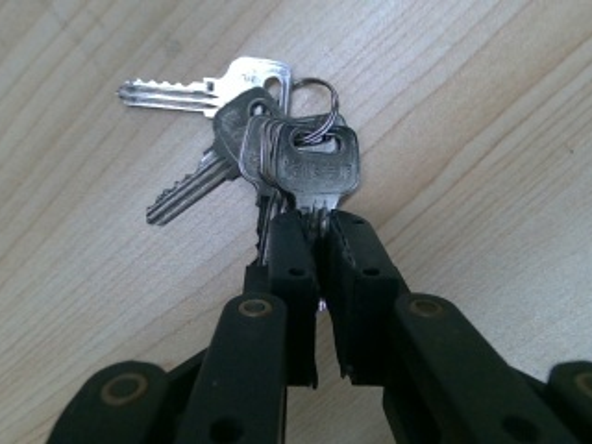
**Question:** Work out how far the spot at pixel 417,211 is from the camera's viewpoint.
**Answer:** It's about 0.12 metres away.

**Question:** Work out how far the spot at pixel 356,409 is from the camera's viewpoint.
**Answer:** It's about 0.12 metres away.

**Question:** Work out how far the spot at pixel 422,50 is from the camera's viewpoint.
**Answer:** It's about 0.12 metres away.

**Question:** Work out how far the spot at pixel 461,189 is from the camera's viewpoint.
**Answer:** It's about 0.12 metres away.

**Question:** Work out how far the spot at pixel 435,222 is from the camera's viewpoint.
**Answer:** It's about 0.12 metres away.

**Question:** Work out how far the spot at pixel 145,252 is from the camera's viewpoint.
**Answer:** It's about 0.12 metres away.

